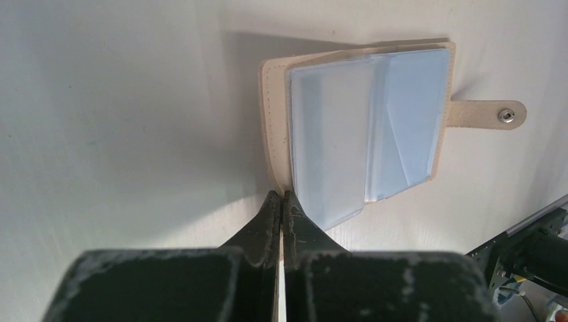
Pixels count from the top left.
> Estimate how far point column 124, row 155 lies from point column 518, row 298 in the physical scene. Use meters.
Roughly 0.610 meters.
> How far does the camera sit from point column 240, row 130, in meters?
Estimated at 0.141 meters.
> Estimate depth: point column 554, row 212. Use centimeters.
Roughly 43.2 centimeters.
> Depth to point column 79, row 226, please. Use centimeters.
Roughly 11.9 centimeters from the viewpoint.
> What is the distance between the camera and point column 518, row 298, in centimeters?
Maybe 46.6 centimeters.
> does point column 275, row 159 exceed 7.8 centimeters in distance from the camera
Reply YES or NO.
YES
